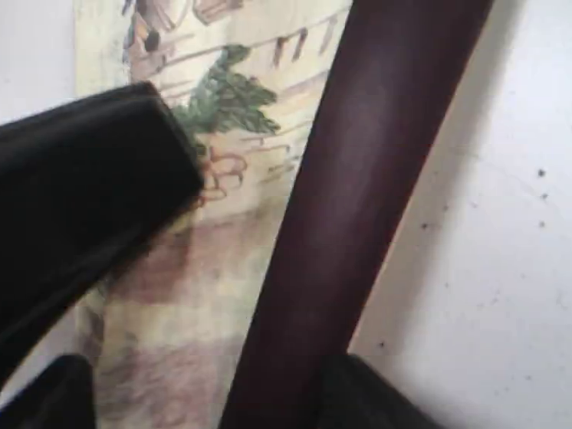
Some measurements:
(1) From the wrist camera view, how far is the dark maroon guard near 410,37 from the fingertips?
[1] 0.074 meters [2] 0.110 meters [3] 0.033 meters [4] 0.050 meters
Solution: [1] 0.074 meters
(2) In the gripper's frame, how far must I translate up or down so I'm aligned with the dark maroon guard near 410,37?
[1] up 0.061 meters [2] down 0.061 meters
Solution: [1] up 0.061 meters
